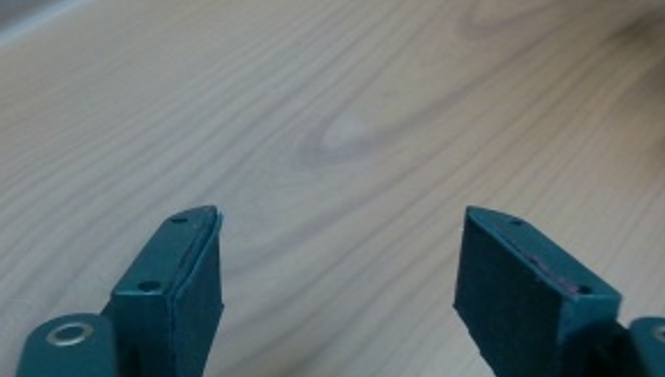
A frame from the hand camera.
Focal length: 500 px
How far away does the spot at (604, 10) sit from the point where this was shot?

0.253 meters

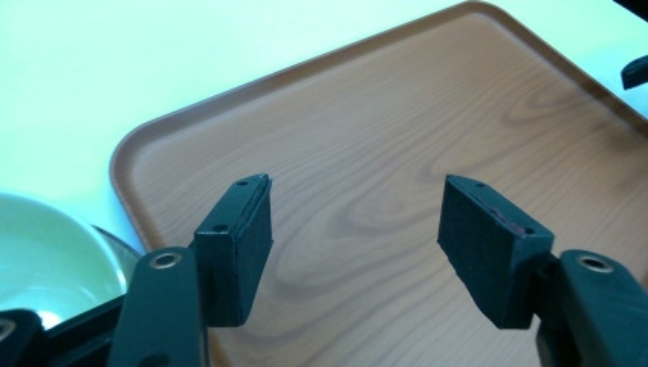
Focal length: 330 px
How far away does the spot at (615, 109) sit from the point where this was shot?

0.292 meters

